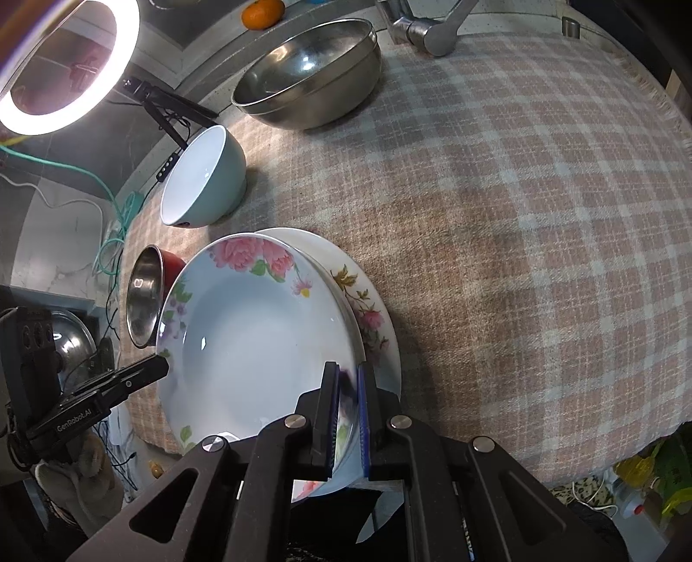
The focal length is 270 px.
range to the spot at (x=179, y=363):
18.8 cm
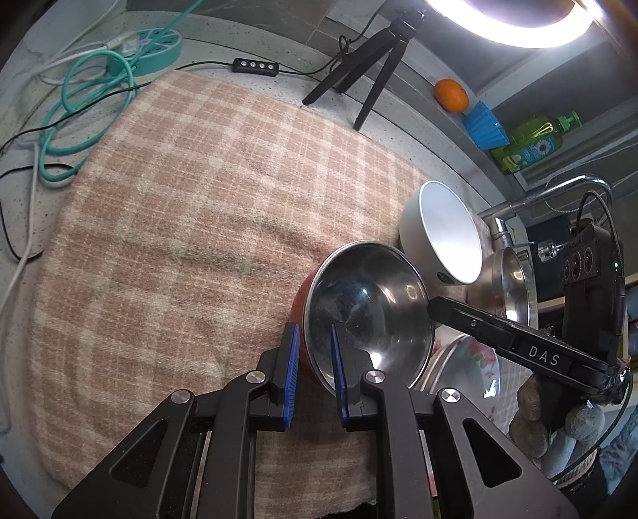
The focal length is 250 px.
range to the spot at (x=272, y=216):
19.2 cm
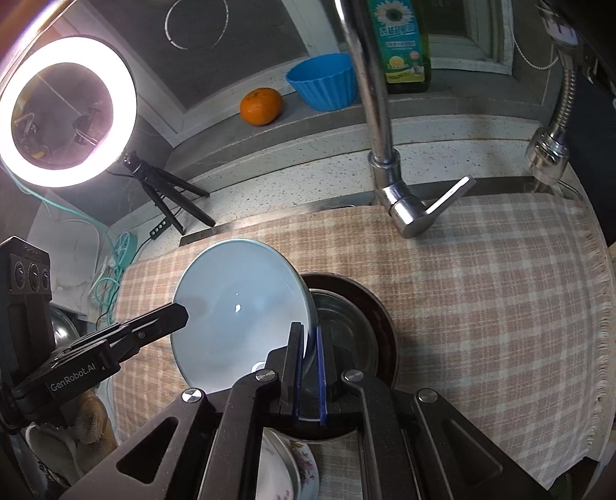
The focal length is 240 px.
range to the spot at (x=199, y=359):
15.1 cm
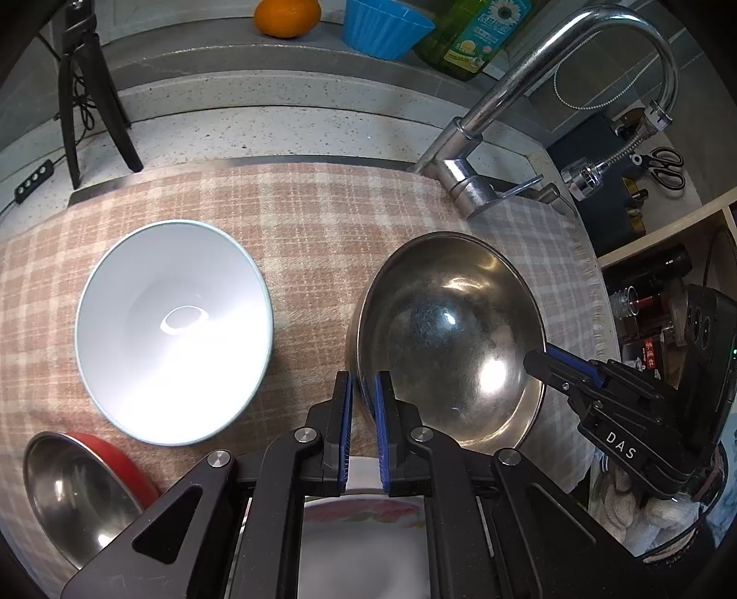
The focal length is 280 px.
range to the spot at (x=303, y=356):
18.2 cm
